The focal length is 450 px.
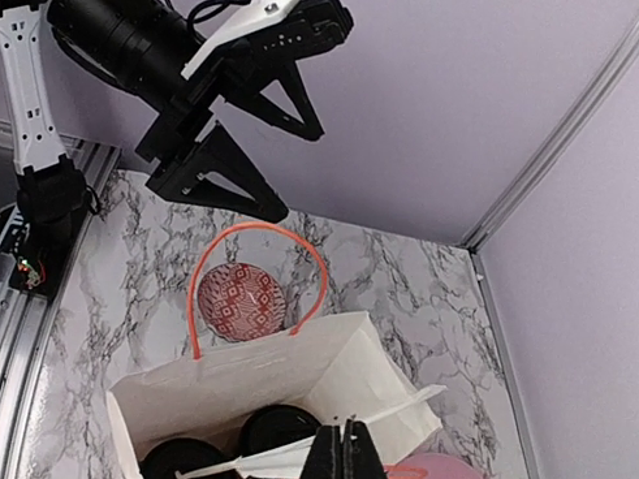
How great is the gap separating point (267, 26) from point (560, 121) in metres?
0.696

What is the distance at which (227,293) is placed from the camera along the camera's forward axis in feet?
2.002

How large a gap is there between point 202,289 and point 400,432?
0.332 metres

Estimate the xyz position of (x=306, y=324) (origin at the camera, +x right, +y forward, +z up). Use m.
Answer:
(-0.010, 0.320, -0.061)

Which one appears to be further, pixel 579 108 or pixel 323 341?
pixel 579 108

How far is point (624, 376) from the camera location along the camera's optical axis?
516 mm

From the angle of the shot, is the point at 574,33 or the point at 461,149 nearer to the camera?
the point at 574,33

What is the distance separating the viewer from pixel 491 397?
26.43 inches

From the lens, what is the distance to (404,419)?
1.060ft

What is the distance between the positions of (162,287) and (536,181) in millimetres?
680

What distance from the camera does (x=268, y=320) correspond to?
0.595 m

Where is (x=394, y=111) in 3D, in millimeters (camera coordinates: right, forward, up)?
(122, 702, 208)

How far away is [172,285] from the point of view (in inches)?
23.91

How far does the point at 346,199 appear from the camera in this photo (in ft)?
2.760

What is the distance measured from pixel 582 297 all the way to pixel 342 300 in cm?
38.8

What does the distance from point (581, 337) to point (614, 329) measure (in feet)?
0.215

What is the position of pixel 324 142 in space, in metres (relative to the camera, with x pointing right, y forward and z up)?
(0.008, 0.743, 0.162)

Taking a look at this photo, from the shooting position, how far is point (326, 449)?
82 millimetres

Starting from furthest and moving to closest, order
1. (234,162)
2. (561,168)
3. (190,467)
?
(561,168) → (190,467) → (234,162)

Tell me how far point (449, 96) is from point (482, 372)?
0.462 meters

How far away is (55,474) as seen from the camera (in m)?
0.390

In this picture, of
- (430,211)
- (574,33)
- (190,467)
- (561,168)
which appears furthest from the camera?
(430,211)
